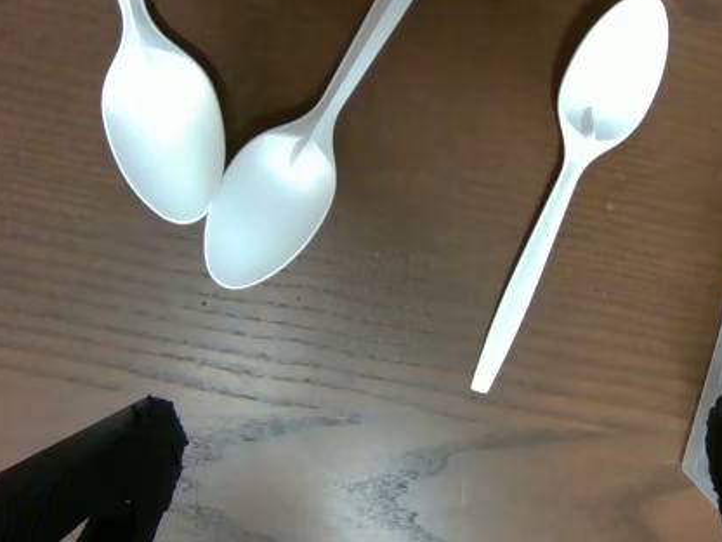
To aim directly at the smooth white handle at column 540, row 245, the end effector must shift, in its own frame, down.
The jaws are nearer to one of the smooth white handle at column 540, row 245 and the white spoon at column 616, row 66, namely the smooth white handle.
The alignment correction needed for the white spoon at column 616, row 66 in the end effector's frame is 70 mm to the right and 33 mm up.
